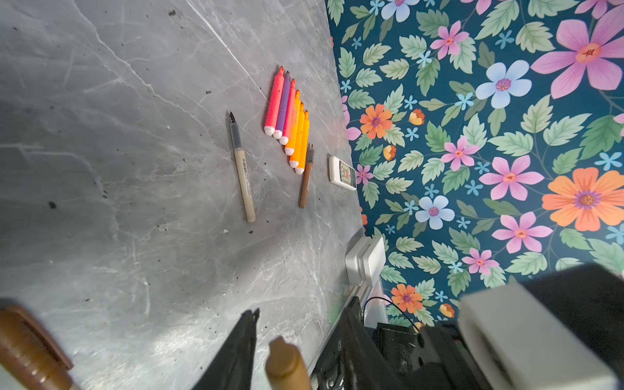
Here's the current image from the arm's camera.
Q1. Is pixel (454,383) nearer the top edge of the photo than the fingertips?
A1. No.

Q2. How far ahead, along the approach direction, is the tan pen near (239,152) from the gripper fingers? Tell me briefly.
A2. The gripper's remaining advance to be level with the tan pen near (239,152) is 0.196m.

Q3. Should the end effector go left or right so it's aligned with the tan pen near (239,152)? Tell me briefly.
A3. To bring the tool in line with the tan pen near (239,152), nudge it left.

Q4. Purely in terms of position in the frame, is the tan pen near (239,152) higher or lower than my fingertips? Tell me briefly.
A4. In the frame, the tan pen near (239,152) appears higher than the fingertips.

